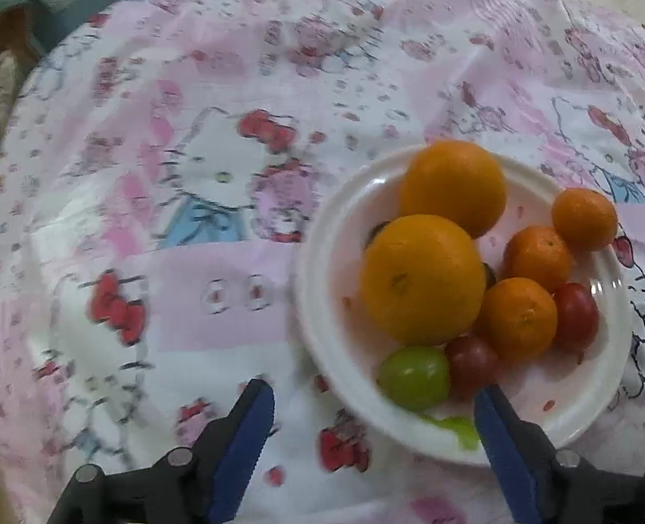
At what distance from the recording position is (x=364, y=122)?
0.24 metres

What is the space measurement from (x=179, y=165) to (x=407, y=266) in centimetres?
17.4

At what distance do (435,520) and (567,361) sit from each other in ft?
0.38

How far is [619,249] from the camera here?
0.609 feet

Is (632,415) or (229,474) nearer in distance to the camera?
(229,474)

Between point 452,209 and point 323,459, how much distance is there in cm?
14.2

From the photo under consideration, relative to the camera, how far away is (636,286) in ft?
0.55

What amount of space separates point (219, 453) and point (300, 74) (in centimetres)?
30.1

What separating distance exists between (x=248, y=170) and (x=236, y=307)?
0.317ft

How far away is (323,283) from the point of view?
7.14 inches

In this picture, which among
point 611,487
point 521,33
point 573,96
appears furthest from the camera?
point 521,33

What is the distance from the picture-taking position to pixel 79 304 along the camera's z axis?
0.17 metres

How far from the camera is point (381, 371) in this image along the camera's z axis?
0.510 ft

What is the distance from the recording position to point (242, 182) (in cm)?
22.1

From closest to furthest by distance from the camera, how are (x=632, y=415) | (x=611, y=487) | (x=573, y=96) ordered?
(x=611, y=487) → (x=632, y=415) → (x=573, y=96)

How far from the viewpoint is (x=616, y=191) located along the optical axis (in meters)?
0.21

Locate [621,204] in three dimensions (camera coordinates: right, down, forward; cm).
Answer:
(23.5, -5.5, 20.1)

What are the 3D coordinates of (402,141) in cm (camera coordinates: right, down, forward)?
(5.3, -8.4, 22.7)

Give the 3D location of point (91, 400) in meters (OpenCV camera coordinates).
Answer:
(-0.130, 0.070, 0.151)

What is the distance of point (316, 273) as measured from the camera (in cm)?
18.2

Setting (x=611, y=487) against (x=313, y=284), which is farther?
(x=313, y=284)

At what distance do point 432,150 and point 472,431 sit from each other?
0.478ft

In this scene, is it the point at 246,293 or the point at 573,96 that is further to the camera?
the point at 573,96
